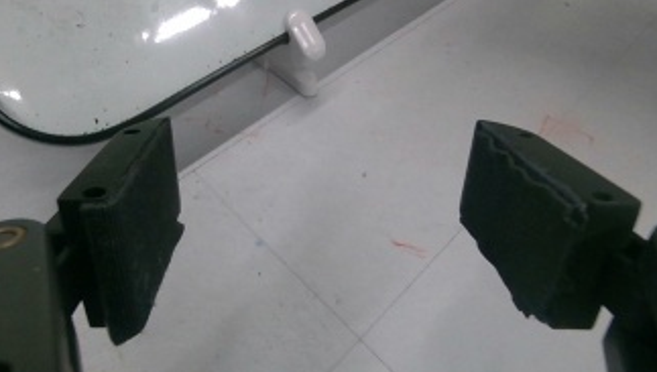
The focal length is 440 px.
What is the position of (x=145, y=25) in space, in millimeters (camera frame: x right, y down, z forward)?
(-65, -57, 152)

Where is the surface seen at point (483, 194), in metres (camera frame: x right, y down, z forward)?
(0.035, 0.002, 0.105)

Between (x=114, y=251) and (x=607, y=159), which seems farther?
(x=607, y=159)

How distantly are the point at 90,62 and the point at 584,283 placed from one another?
150mm

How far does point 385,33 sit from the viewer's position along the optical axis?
249mm

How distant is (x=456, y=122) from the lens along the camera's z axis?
218mm

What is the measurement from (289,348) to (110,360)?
0.057 metres

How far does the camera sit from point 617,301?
0.262 feet

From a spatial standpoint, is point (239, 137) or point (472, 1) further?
point (472, 1)

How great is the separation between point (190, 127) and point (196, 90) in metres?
0.030

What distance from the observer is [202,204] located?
0.554 feet

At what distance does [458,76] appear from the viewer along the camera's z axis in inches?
9.38

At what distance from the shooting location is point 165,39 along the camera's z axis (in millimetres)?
156

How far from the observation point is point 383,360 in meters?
0.147

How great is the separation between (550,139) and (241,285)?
0.542 ft

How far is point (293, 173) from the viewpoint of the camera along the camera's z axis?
18.5 cm

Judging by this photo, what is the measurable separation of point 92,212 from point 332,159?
128 millimetres

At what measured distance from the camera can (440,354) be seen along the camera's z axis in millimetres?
152

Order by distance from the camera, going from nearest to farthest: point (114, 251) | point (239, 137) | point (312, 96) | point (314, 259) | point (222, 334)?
point (114, 251) → point (222, 334) → point (314, 259) → point (239, 137) → point (312, 96)

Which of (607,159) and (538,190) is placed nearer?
(538,190)

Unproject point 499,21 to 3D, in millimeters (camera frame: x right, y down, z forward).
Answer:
(102, -99, 273)

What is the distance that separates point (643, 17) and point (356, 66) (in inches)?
8.17

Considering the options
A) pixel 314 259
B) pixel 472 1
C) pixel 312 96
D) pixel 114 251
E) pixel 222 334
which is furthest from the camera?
pixel 472 1
